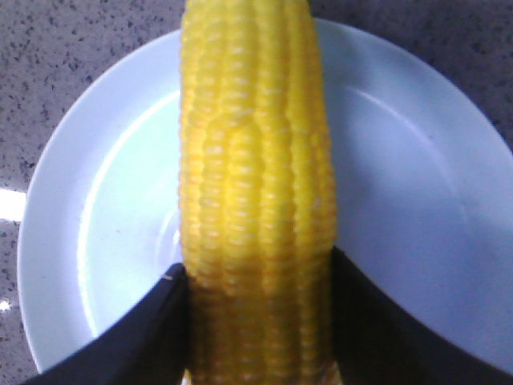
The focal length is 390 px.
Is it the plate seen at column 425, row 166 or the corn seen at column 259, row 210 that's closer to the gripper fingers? corn
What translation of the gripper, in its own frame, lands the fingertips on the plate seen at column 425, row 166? right by 5.4 cm, up by 2.9 cm and forward by 2.9 cm
